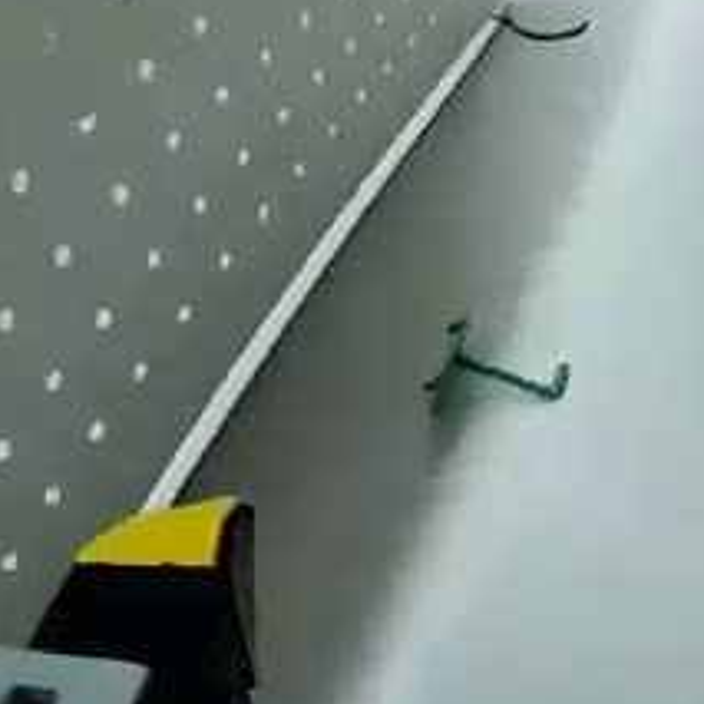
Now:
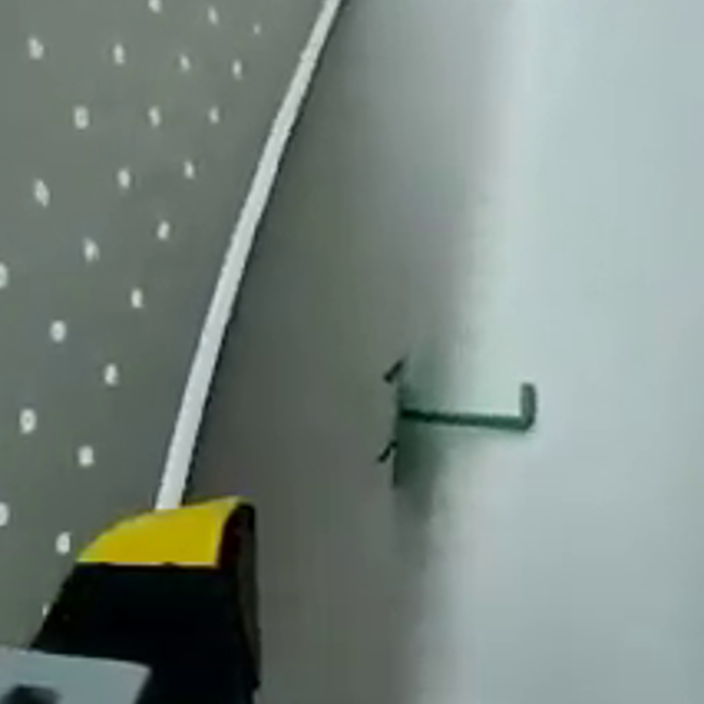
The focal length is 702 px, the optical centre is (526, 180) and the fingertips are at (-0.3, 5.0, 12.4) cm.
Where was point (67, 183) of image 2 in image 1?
[195, 141]
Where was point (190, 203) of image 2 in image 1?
[291, 198]
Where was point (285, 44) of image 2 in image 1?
[412, 85]
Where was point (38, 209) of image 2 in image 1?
[162, 155]
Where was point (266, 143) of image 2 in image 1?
[374, 166]
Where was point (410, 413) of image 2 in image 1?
[461, 360]
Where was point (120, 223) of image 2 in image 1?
[231, 189]
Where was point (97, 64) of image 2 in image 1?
[241, 59]
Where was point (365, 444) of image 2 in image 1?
[413, 382]
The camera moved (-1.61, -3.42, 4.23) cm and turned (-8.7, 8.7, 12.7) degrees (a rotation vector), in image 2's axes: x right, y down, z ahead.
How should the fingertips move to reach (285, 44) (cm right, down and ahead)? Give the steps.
In image 1: (412, 85)
Lens distortion: too large to triangulate
Estimated depth ≈ 29.7 cm
Right of the camera ≈ -10.8 cm
Down from the camera ≈ -6.1 cm
Offset = (right, down, depth) - fingertips = (-10.8, -6.1, 29.7) - (-0.3, 5.0, 12.4) = (-10.5, -11.1, 17.3) cm
Would closing now pinch that exact spot? no
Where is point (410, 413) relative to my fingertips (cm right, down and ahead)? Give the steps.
In image 1: (461, 360)
Lens distortion: small
With the camera's turn undone = (461, 360) rotated by (8.7, -8.7, -12.7) degrees = (385, 275)
Parallax in y = 275 - 413 = -138 px
Pixels from centre = 275 - 180 = 95 px
Depth = (focal length * move down - pixels from centre * move ahead) / parallax = (702 * (-3.42) - 95 * 4.23) / (-138) = (-2400.84 - 401.85) / (-138) = -2802.69 / (-138) = 20.3 cm
Right of the camera ≈ -3.5 cm
Down from the camera ≈ 7.1 cm
Offset = (right, down, depth) - fingertips = (-3.5, 7.1, 20.3) - (-0.3, 5.0, 12.4) = (-3.2, 2.1, 7.9) cm
Would closing now pinch that exact spot? no
